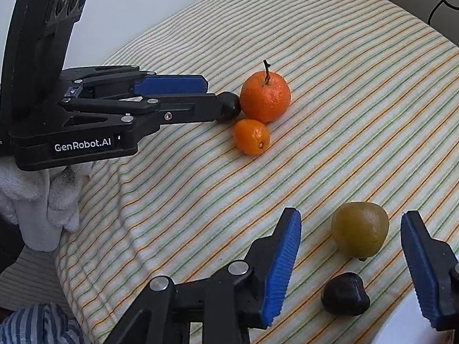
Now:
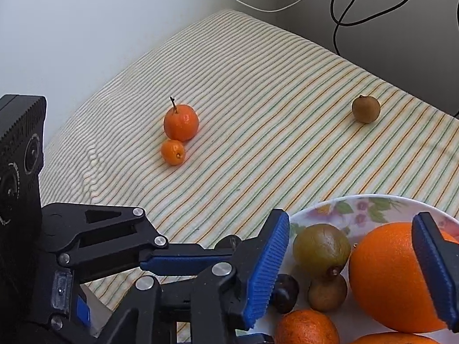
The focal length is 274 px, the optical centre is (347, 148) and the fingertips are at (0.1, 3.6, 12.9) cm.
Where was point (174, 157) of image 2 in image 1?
[254, 145]
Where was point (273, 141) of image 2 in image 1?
[393, 142]
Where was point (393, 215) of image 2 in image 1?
out of view
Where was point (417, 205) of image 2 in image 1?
out of view
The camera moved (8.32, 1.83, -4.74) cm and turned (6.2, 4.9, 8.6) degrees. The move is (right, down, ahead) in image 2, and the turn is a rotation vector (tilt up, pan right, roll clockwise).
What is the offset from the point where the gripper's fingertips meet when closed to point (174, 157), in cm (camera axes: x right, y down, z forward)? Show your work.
Match in image 1: (254, 145)
Lens distortion: too large to triangulate
Depth: about 21.2 cm
Right of the camera: about -15.6 cm
Down from the camera: about 0.8 cm
From the fingertips = (right, down, depth) - fingertips = (-15.6, 0.8, 21.2) - (0.1, 3.6, 12.9) = (-15.7, -2.8, 8.3) cm
Between the fingers? no
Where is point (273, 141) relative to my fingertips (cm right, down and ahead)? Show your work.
Match in image 1: (393, 142)
Lens distortion: small
Without the rotation = (393, 142) rotated by (-6.2, -4.9, -8.6) degrees = (370, 167)
Parallax in x = 370 - 273 = 97 px
Pixels from centre = 370 - 347 = 23 px
Depth = (focal length * move right - pixels from centre * move ahead) / parallax = (274 * 8.32 - 23 * (-4.74)) / 97 = (2279.68 - (-109.02)) / 97 = 2388.7 / 97 = 24.6 cm
Right of the camera: about -6.8 cm
Down from the camera: about -0.6 cm
From the fingertips = (right, down, depth) - fingertips = (-6.8, -0.6, 24.6) - (0.1, 3.6, 12.9) = (-6.9, -4.2, 11.7) cm
Between the fingers? no
